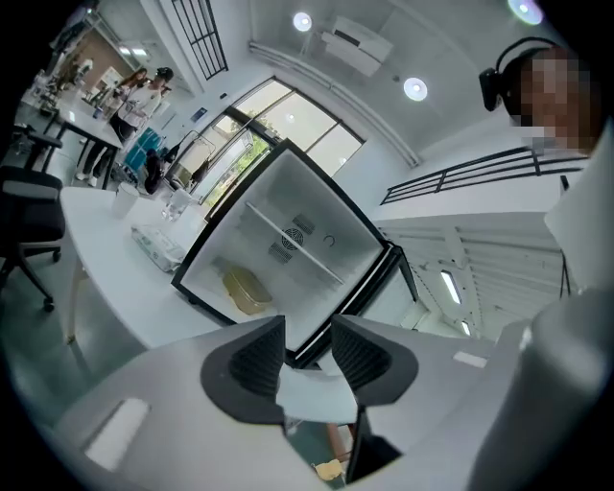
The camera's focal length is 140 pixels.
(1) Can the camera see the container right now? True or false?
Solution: True.
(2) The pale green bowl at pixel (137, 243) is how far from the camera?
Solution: I don't see the pale green bowl anywhere in the frame.
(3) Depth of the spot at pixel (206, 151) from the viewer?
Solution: I'd estimate 270 centimetres.
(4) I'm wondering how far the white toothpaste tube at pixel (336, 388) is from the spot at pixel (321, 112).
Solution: I can't find the white toothpaste tube in this picture.
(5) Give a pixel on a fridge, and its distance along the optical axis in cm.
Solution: (316, 225), 55 centimetres
